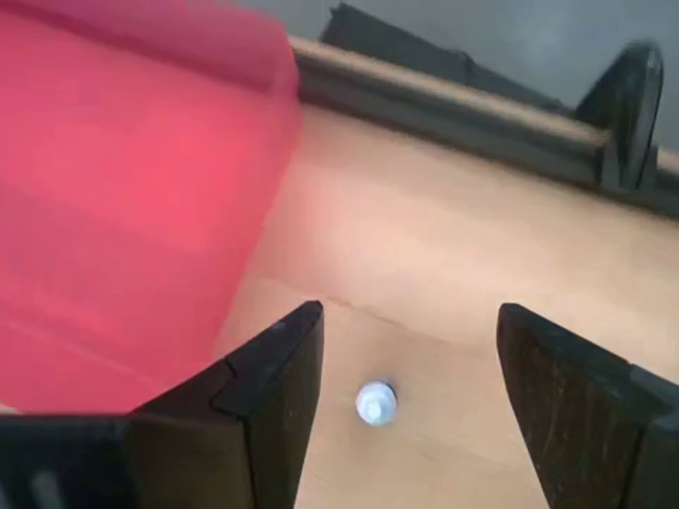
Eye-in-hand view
the pink tray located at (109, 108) L/R of the jaws - left
the pink tray forward separation from the gripper tips along the tool axis - 19.3 cm
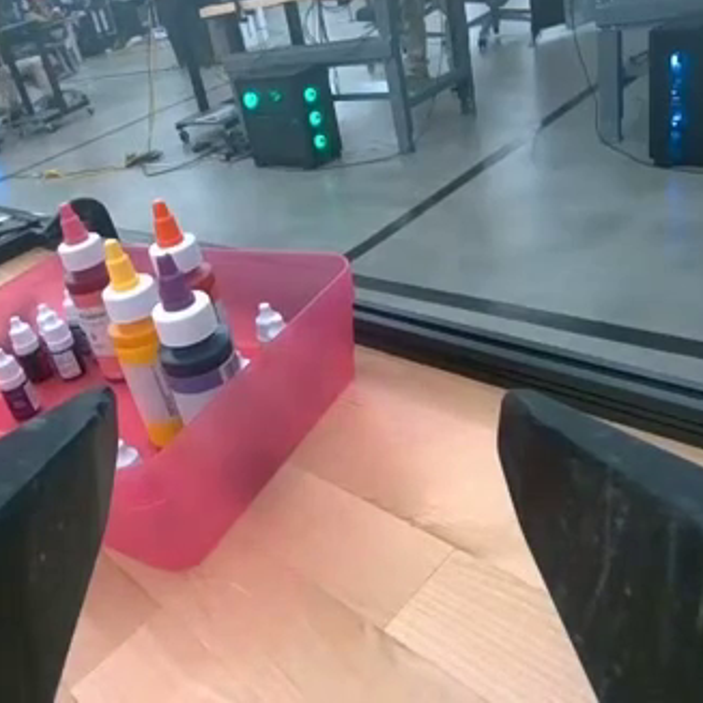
the pink tray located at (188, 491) L/R of the jaws - left
the pink tray forward separation from the gripper tips along the tool axis - 15.0 cm
